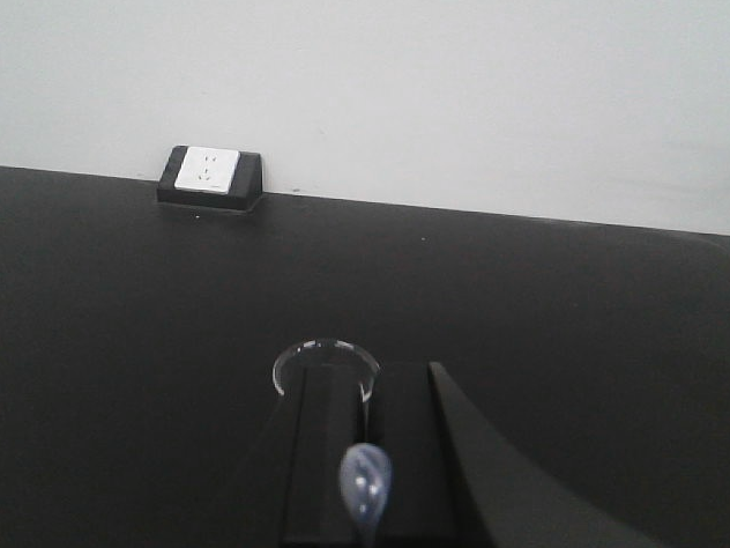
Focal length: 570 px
[request] The spot at pixel (600, 130) vs the spot at pixel (76, 390): how much deeper into the scene is the first, in millimetres? Answer in JSON.
[reply] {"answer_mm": 341}
[request] The spot at pixel (426, 90) vs the spot at pixel (34, 377): how much deeper into the scene is the first, in millimetres? Answer in JSON.
[reply] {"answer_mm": 330}
[request] Find out if the spot at pixel (172, 152) is farther than 500 mm from the camera
Answer in JSON.
[reply] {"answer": true}
[request] What's the distance to the spot at pixel (235, 221) from the camera position, in millimetres? Answer in JSON.
[reply] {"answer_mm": 829}
[request] depth of the spot at pixel (693, 226)
In millimetres, please. Answer in JSON.
[reply] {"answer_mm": 888}
[request] Not the pixel distance, the real one: how far is the spot at pixel (76, 390) from the spot at pixel (172, 152), in millimetres? Answer in JSON.
[reply] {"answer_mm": 512}
